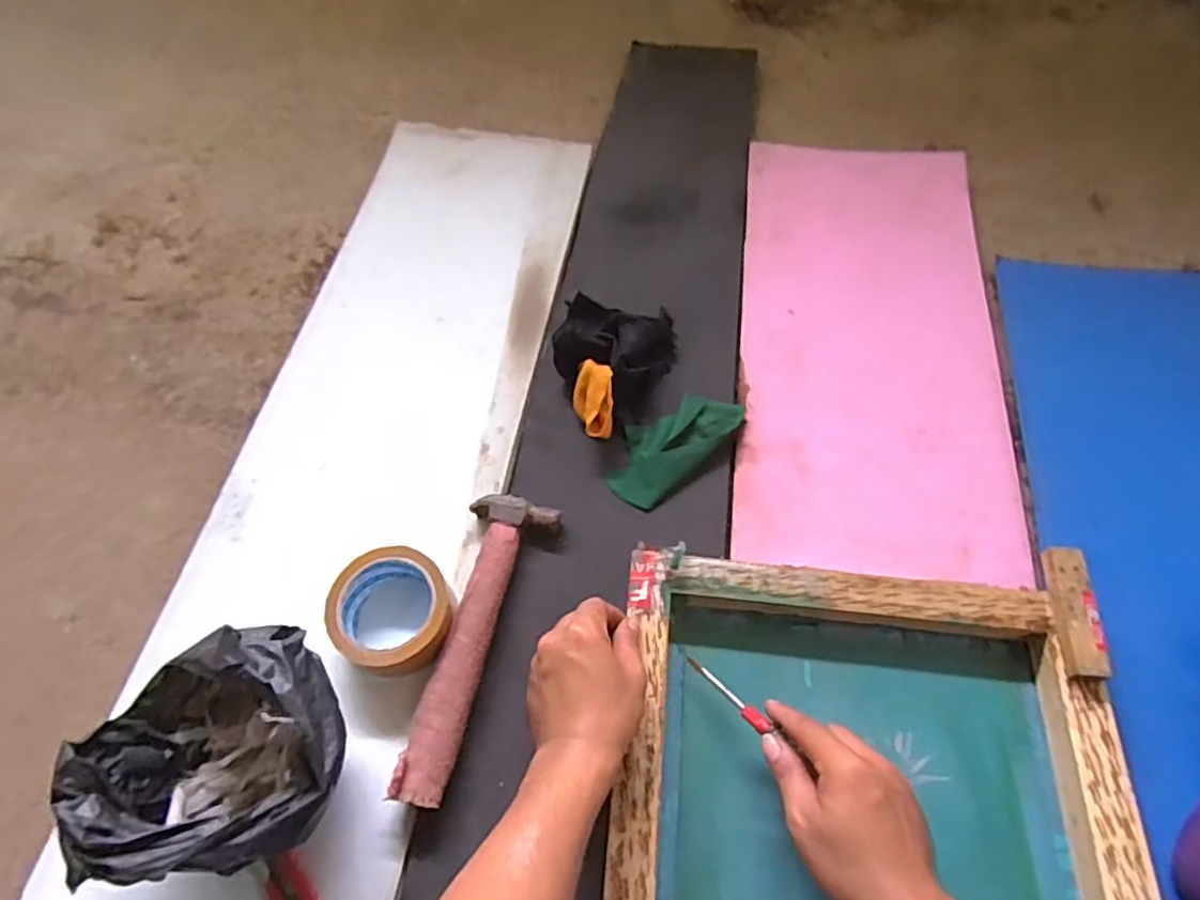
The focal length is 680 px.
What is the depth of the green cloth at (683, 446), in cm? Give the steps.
Edges: (631, 506), (735, 403)
True size ~ 14.7 cm
Size in pixels = sqrt((735 - 631)**2 + (506 - 403)**2) = 146 px
Distance = focal length * true size / size in pixels = 680 * 14.7 / 146 = 68.5 cm
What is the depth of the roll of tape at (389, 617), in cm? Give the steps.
Edges: (323, 611), (454, 611)
True size ~ 11.3 cm
Size in pixels = 454 - 323 = 131 px
Distance = focal length * true size / size in pixels = 680 * 11.3 / 131 = 58.7 cm
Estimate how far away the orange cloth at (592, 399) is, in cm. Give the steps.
Edges: (593, 360), (591, 437)
True size ~ 7.9 cm
Size in pixels = sqrt((593 - 591)**2 + (437 - 360)**2) = 77 px
Distance = focal length * true size / size in pixels = 680 * 7.9 / 77 = 69.8 cm
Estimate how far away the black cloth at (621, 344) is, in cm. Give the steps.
Edges: (553, 351), (676, 351)
True size ~ 13.2 cm
Size in pixels = 676 - 553 = 123 px
Distance = focal length * true size / size in pixels = 680 * 13.2 / 123 = 73.0 cm
